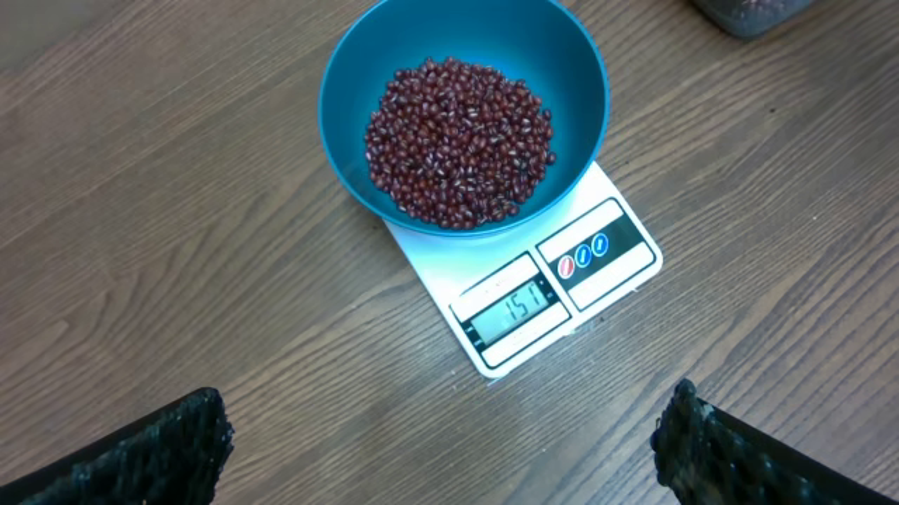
From the hand's current position, the white scale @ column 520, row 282 is to the right.
In its own frame, the gripper should go toward the blue bowl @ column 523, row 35 by 4.8 centimetres to the right and 7.0 centimetres up.
Only counting the approach direction, the blue bowl is forward of the fingertip plane by 26.8 centimetres.
